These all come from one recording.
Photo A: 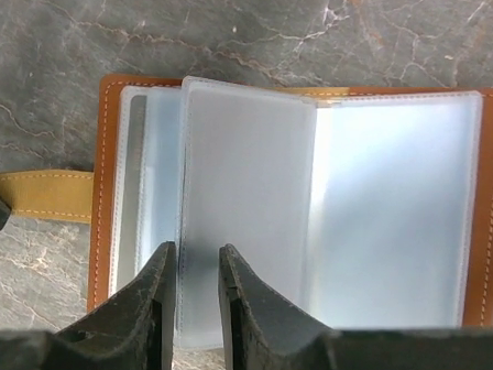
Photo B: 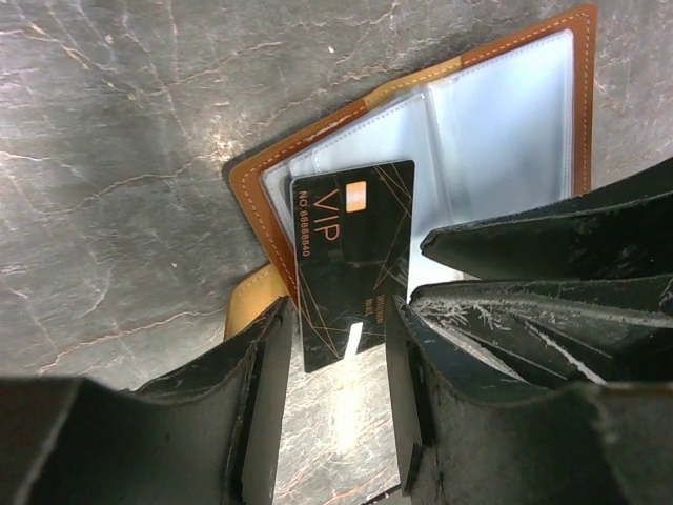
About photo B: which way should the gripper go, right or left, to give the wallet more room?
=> Left
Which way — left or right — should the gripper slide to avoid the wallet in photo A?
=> Left
